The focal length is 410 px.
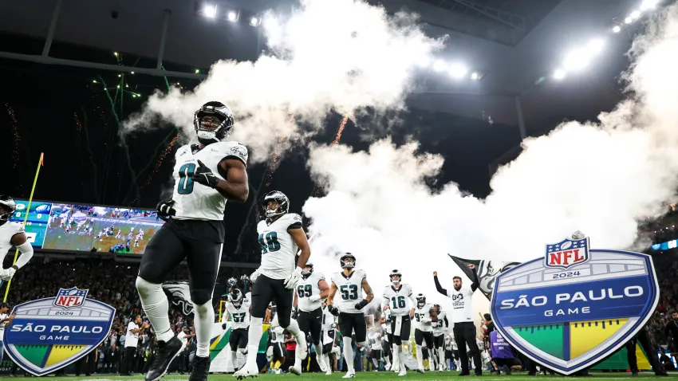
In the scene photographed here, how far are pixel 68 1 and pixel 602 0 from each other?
65.6ft

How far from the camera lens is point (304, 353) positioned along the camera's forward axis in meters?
6.65

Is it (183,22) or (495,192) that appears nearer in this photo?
(183,22)

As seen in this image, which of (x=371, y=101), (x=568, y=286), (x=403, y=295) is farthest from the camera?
(x=371, y=101)

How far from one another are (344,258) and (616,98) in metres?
16.3

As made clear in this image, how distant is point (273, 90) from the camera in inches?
752

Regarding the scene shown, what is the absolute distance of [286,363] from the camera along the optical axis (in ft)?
41.4

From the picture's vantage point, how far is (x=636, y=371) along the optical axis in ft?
25.5

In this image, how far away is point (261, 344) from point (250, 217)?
15.6 m

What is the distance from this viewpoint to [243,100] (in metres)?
19.2

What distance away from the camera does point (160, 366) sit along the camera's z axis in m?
3.21

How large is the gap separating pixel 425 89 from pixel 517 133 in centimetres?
603

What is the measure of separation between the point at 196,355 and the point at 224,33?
16530mm

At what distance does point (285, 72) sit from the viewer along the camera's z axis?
18.3 meters

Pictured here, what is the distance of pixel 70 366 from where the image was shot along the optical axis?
11.8 m

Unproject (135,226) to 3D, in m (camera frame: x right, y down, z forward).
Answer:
(-11.65, 2.08, 23.39)

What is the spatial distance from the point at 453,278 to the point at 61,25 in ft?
57.5

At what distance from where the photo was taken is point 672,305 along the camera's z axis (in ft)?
63.1

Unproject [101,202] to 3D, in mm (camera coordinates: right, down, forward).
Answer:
(-13443, 700, 23172)

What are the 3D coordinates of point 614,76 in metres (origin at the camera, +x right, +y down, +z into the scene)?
(11.90, -4.91, 17.66)

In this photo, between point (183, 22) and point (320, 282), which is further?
point (183, 22)

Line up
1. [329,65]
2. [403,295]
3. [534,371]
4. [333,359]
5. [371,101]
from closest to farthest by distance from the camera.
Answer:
[534,371] → [403,295] → [333,359] → [329,65] → [371,101]

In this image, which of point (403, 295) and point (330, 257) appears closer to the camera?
point (403, 295)
